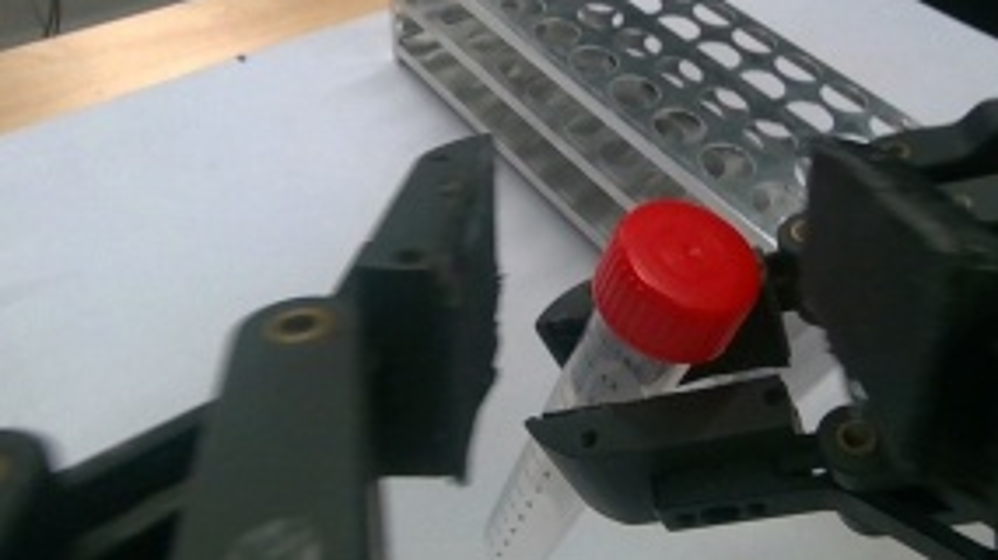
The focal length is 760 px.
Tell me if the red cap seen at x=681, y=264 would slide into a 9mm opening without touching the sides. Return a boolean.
False

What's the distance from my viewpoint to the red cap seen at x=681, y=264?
10.0cm.

